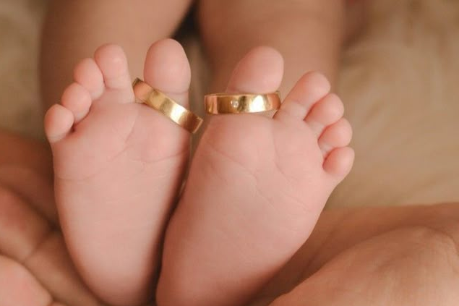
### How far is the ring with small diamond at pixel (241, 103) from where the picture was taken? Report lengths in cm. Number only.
28.1

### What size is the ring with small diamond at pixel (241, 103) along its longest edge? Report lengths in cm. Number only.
2.1

